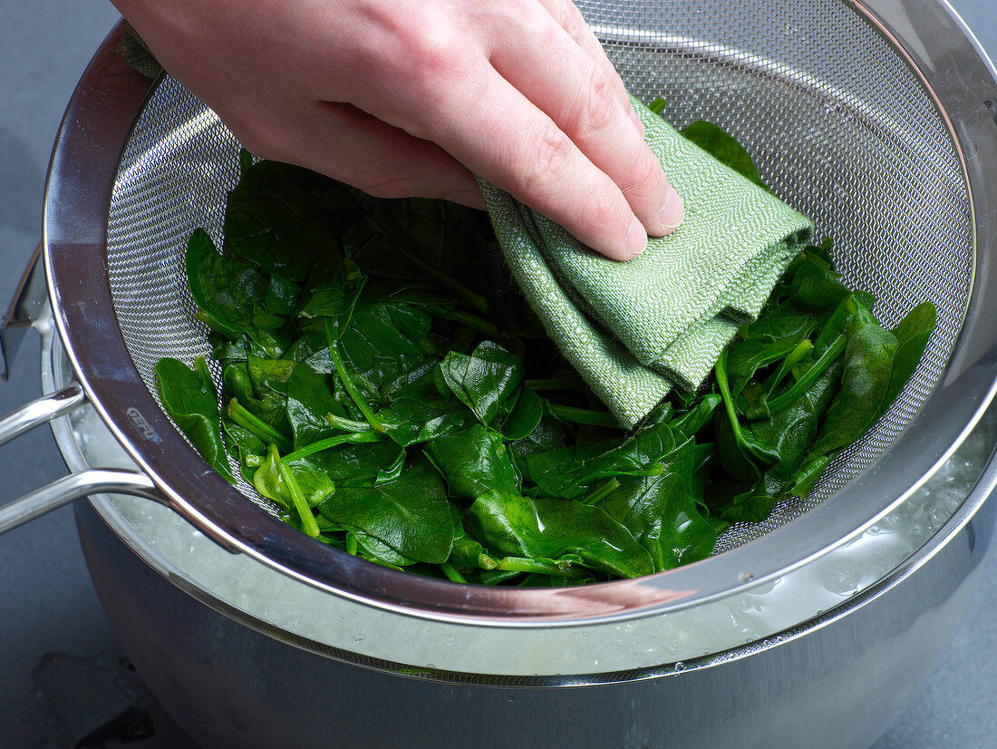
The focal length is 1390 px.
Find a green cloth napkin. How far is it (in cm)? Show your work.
Position in the image: (657, 286)
Edges: (546, 327), (798, 213)
Size in pixels = √((798 - 546)² + (327 - 213)²) = 277 px
True size ≈ 7.4 cm
Depth = focal length · true size / size in pixels = 1390 · 7.4 / 277 = 37.1 cm
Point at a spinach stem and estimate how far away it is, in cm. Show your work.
Position in the image: (350, 381)
Edges: (325, 320), (381, 432)
Size in pixels = √((381 - 325)² + (432 - 320)²) = 125 px
True size ≈ 3.6 cm
Depth = focal length · true size / size in pixels = 1390 · 3.6 / 125 = 40.0 cm
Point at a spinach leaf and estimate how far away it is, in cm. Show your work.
Position in the image: (557, 531)
Edges: (468, 510), (651, 559)
Size in pixels = √((651 - 468)² + (559 - 510)²) = 189 px
True size ≈ 5.0 cm
Depth = focal length · true size / size in pixels = 1390 · 5.0 / 189 = 36.8 cm
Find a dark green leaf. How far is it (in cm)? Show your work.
Position in the image: (193, 408)
Edges: (169, 358), (232, 482)
Size in pixels = √((232 - 169)² + (482 - 358)²) = 139 px
True size ≈ 3.9 cm
Depth = focal length · true size / size in pixels = 1390 · 3.9 / 139 = 39.0 cm
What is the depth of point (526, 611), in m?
0.318
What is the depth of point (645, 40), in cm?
47.7
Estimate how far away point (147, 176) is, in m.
0.422
